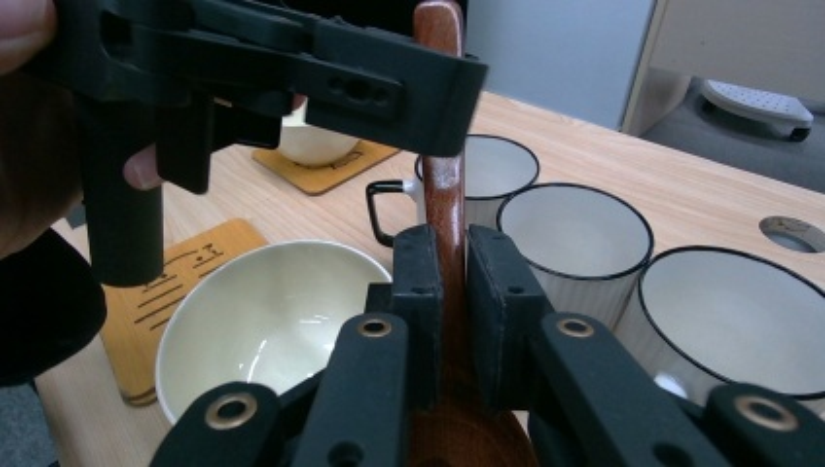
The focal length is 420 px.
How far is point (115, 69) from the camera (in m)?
0.082
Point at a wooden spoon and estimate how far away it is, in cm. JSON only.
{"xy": [466, 434], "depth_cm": 8.1}
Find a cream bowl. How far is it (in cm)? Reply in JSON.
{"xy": [253, 325], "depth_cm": 25.5}
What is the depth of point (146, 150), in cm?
14.0
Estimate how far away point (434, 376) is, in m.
0.077
